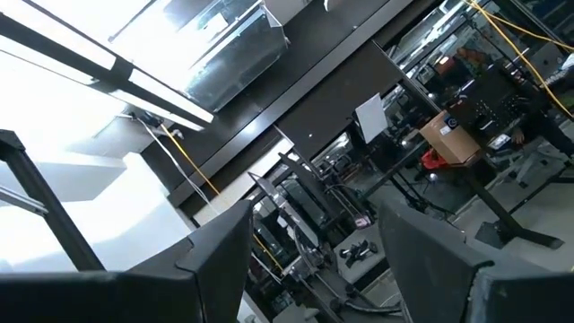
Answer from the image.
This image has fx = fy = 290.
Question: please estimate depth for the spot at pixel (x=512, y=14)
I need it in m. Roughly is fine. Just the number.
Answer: 2.7

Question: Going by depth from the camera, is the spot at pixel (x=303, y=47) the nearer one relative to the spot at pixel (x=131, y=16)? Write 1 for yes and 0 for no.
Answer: 0

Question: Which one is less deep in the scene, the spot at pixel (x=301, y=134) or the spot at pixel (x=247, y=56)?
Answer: spot at pixel (x=247, y=56)

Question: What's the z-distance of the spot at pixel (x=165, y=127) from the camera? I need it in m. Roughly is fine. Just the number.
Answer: 3.3

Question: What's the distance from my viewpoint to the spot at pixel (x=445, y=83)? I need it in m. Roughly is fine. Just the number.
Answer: 3.5

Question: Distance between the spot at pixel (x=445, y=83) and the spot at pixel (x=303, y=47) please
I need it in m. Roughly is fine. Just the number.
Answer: 1.8

